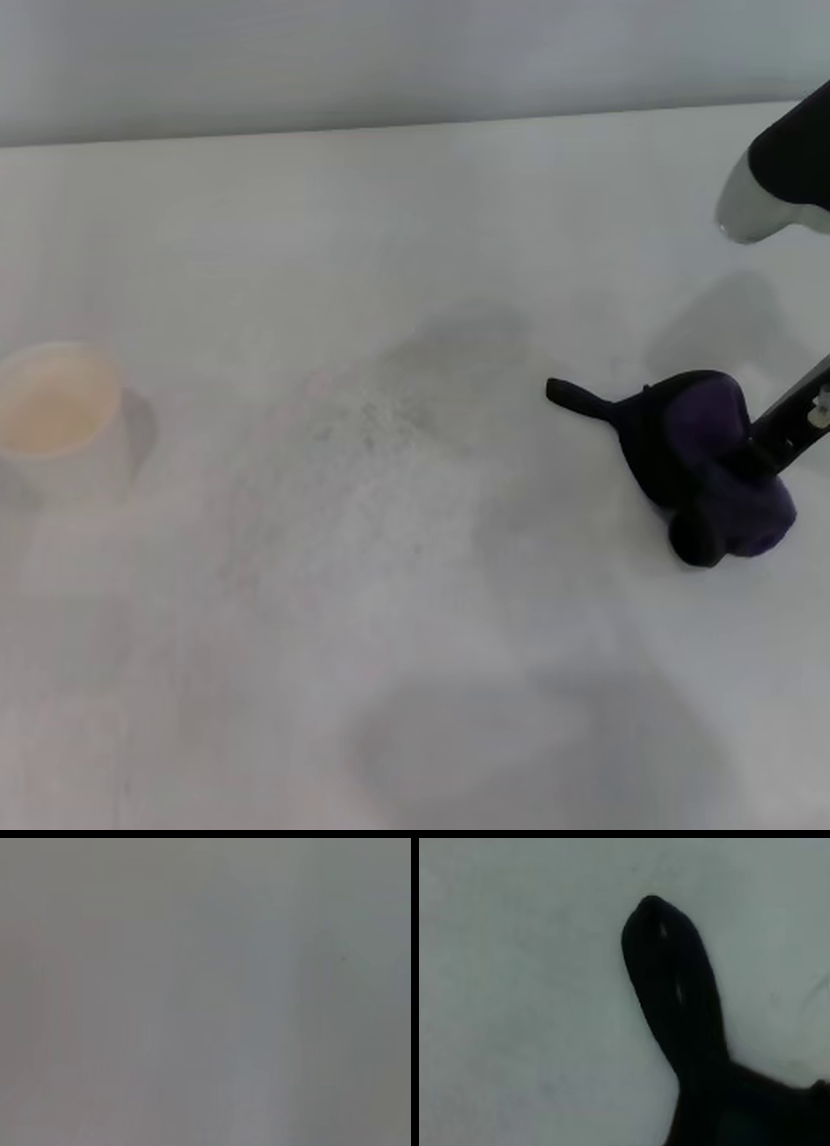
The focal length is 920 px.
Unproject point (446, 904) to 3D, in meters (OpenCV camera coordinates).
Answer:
(-0.039, -0.019, 0.202)

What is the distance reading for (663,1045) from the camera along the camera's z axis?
0.203 m

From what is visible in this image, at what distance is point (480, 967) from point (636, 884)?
0.129 feet

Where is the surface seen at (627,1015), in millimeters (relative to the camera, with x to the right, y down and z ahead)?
(1, 5, 203)

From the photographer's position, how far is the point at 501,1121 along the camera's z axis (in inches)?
7.87

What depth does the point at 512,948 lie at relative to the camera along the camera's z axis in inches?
7.97

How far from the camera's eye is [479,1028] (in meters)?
0.201

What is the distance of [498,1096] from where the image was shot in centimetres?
20.0

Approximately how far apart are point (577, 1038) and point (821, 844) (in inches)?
2.80

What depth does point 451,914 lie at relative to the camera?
202 millimetres

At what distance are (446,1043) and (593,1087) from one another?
3.3cm

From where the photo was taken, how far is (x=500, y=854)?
0.668ft

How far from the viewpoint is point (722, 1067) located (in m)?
0.202

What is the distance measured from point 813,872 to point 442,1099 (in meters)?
0.097

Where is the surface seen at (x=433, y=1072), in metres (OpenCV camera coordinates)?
(-0.041, 0.017, 0.200)

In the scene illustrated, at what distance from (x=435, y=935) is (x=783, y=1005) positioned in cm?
7.9

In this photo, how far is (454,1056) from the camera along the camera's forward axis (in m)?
0.200
